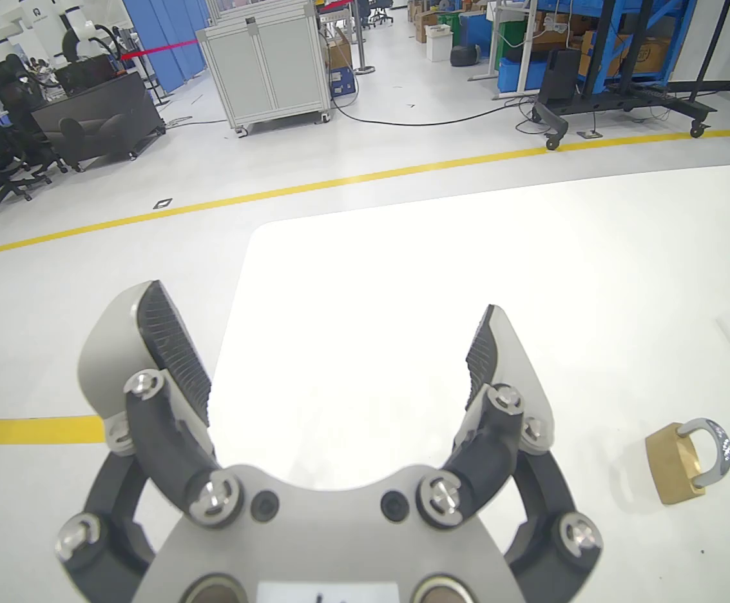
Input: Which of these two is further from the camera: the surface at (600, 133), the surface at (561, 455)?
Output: The surface at (600, 133).
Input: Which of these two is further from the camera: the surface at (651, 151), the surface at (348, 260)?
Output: The surface at (651, 151).
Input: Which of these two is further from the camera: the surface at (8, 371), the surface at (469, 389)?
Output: The surface at (8, 371).
